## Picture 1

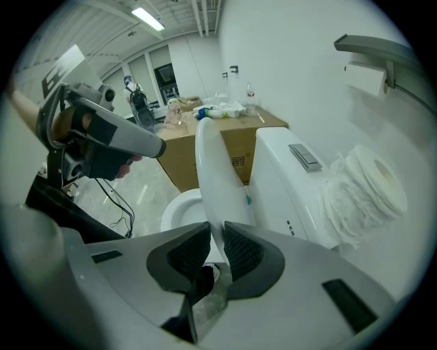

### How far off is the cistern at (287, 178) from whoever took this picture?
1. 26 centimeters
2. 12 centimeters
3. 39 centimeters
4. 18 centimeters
4

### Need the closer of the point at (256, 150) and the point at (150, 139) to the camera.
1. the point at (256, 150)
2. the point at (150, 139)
2

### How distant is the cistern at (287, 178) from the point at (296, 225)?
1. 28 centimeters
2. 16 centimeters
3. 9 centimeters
3

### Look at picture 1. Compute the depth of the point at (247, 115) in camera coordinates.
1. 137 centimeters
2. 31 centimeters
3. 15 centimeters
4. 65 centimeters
4

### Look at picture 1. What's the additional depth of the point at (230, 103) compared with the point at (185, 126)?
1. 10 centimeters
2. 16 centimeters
1

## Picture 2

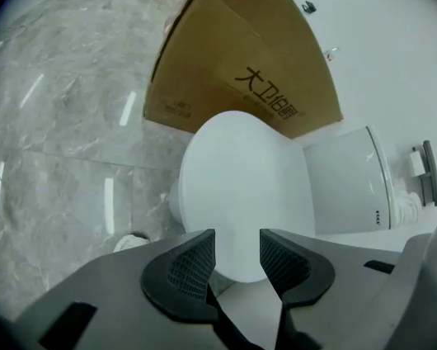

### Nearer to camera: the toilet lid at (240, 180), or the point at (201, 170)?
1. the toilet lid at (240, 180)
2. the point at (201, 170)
2

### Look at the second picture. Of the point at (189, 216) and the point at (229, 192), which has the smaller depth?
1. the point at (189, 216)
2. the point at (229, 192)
1

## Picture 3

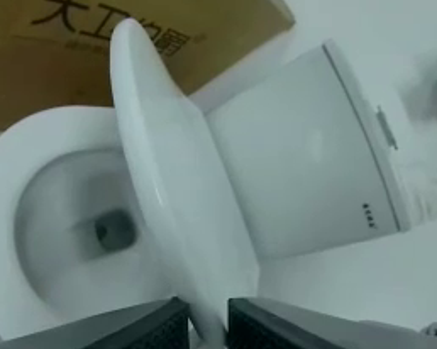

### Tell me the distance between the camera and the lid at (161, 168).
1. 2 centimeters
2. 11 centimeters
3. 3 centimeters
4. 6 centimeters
2

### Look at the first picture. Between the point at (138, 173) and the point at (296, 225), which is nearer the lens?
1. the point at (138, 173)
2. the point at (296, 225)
2

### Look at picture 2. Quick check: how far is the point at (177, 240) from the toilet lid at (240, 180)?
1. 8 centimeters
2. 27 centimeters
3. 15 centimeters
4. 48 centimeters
3

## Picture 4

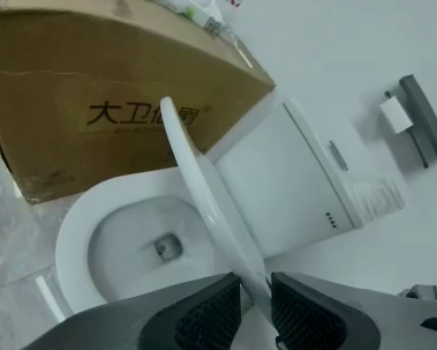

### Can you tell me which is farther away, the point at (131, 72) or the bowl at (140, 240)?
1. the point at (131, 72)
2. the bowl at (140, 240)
2

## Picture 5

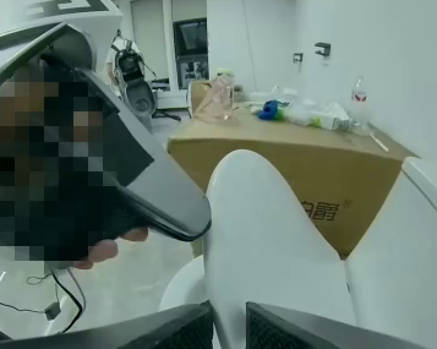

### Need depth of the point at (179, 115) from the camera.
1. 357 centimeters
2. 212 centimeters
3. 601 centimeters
1

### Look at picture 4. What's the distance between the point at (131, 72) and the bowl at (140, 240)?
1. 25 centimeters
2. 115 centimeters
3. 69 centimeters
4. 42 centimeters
4

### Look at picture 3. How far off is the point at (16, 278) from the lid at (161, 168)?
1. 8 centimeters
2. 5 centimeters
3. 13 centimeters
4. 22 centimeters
4

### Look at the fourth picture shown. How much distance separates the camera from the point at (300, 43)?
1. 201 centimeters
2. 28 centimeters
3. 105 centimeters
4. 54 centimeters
4

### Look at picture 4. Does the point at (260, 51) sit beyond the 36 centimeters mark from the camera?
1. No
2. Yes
2

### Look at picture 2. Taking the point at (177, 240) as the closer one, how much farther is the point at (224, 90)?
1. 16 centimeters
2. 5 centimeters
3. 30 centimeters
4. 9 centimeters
3

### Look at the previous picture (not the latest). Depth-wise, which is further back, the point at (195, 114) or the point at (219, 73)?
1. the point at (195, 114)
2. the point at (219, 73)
1

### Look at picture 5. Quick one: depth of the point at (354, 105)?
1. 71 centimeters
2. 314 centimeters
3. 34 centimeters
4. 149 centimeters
1

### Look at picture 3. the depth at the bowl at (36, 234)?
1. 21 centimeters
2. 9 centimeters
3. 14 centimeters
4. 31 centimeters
4

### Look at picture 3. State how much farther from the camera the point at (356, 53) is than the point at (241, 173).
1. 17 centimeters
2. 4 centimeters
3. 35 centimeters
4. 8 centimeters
4

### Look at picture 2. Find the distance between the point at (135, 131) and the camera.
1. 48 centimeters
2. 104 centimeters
1

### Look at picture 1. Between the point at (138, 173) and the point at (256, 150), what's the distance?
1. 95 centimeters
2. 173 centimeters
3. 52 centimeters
2

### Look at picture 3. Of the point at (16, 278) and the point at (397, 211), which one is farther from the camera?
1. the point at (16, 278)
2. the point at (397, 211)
2

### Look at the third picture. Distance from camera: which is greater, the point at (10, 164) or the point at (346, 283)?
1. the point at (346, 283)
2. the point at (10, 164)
1

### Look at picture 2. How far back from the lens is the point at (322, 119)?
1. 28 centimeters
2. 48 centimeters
2

